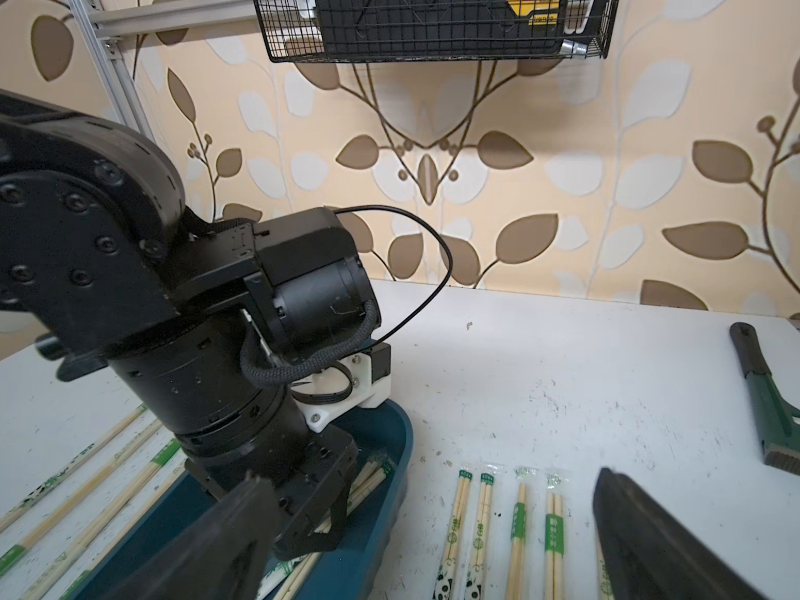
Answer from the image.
the dark teal plastic tray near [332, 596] forward distance from tips along the gripper's axis: 7 centimetres.
offset from gripper axis to the dark teal plastic tray: Left 7 centimetres, then down 20 centimetres.
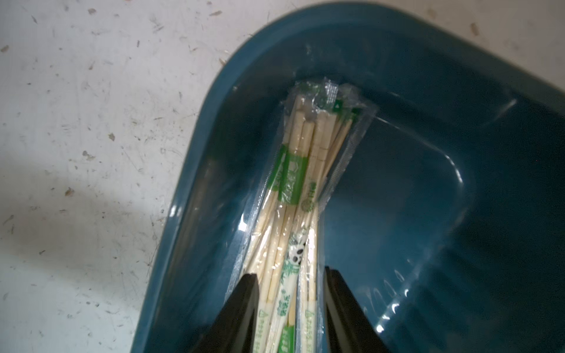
the dark teal plastic tray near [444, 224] forward distance from tips along the gripper's axis: 4 centimetres.
offset from gripper axis to the dark teal plastic tray: Right 10 centimetres, then up 0 centimetres.
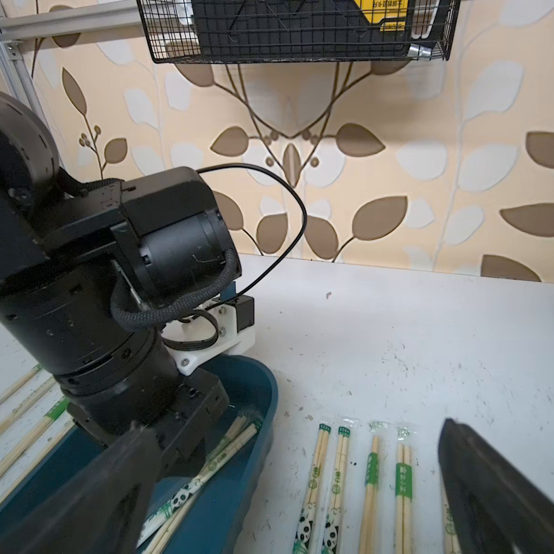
the dark teal plastic tray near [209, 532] forward distance from tips along the gripper's axis: 8 centimetres.
offset from gripper axis to the dark teal plastic tray: Left 7 centimetres, then down 21 centimetres.
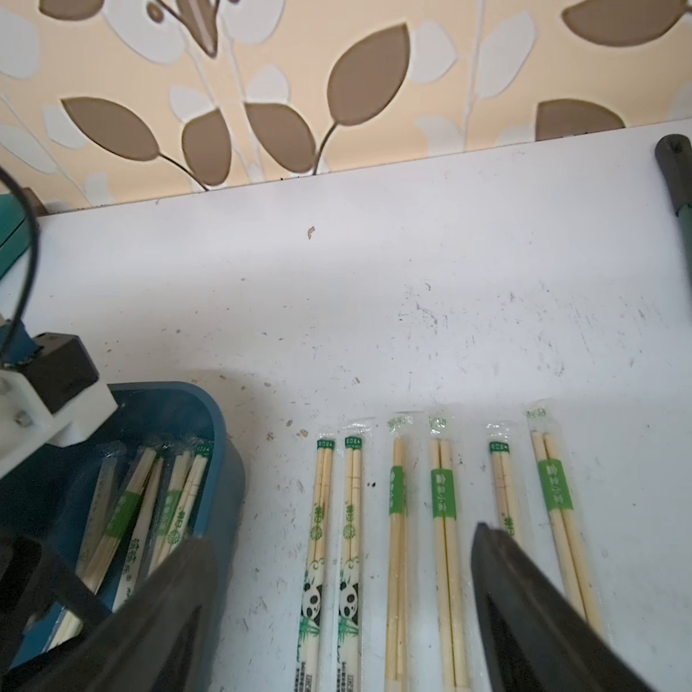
the dark teal storage box near [160, 405] forward distance from tips along the gripper's axis: 15 centimetres.
